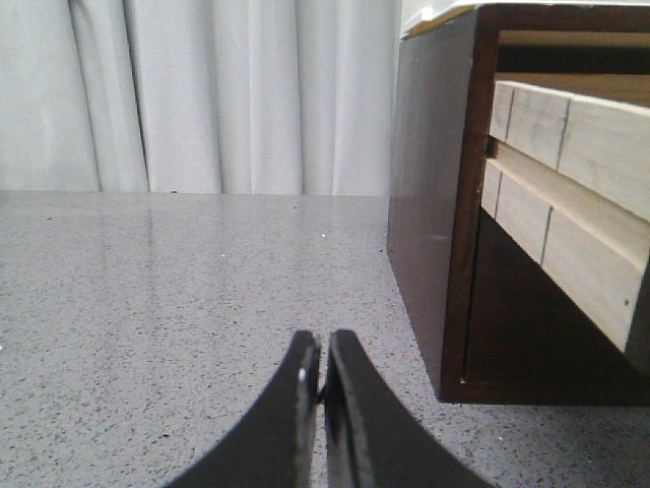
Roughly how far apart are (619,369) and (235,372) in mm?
221

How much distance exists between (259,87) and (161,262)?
317mm

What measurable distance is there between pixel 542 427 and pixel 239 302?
0.234m

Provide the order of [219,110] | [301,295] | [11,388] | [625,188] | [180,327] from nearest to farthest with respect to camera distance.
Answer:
[625,188] < [11,388] < [180,327] < [301,295] < [219,110]

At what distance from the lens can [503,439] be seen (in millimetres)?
261

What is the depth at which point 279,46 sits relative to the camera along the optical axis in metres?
0.680

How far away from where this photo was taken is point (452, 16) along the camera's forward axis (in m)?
0.267

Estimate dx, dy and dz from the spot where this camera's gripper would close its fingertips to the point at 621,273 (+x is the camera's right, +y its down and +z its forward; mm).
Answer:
(80, -20, 19)

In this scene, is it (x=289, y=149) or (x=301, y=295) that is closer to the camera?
(x=301, y=295)

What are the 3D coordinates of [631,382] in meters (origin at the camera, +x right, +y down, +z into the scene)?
(0.170, 0.089, 0.282)

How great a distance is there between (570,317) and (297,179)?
0.521 m

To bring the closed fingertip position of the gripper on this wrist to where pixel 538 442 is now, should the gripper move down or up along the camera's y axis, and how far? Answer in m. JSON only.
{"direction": "down", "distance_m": 0.079}

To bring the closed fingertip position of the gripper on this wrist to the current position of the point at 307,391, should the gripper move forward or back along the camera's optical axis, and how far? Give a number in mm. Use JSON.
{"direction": "back", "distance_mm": 31}

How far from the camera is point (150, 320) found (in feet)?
1.230

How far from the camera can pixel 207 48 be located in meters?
0.684

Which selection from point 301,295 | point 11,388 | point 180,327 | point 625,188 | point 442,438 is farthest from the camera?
point 301,295

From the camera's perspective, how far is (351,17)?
26.29 inches

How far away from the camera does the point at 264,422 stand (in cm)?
7.5

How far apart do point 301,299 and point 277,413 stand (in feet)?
1.109

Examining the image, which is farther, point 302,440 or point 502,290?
point 502,290

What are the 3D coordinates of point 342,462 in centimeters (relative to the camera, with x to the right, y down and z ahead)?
(0.3, 4.0, 8.6)

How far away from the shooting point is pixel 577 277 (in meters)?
0.159

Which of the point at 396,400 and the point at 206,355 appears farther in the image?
the point at 206,355

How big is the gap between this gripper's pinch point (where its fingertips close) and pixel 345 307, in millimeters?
288

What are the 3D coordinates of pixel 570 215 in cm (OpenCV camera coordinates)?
(8.0, -0.3, 16.5)

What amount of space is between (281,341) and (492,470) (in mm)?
159

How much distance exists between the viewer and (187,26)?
0.665 meters
